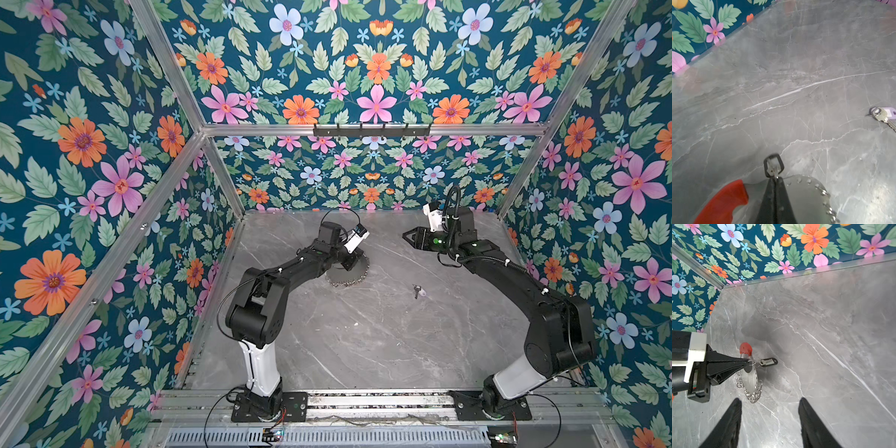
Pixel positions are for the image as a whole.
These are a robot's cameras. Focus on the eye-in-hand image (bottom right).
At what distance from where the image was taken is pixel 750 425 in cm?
32.4

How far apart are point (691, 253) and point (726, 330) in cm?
39.4

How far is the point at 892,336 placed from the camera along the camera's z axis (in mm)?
255

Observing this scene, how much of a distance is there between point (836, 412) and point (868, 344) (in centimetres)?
13.8

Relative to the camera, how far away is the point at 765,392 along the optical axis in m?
0.336

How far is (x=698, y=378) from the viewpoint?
200 mm

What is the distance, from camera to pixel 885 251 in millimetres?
323

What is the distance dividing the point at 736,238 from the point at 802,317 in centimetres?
34.1

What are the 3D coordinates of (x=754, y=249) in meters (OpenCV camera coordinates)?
(-0.104, -0.285, 0.421)

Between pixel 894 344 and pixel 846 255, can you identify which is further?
pixel 846 255

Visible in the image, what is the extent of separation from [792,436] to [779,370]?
13.1 cm

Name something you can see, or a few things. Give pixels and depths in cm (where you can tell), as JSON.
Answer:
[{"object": "keyring", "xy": [750, 377]}, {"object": "black oval tag", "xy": [768, 362], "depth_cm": 31.3}]

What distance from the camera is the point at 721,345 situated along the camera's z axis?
1.639ft

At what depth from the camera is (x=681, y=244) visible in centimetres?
49.9

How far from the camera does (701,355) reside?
164 mm

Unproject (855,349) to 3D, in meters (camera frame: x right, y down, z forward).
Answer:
(0.141, 0.025, 0.275)

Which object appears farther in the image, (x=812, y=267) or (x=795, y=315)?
(x=812, y=267)

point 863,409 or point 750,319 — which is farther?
point 750,319
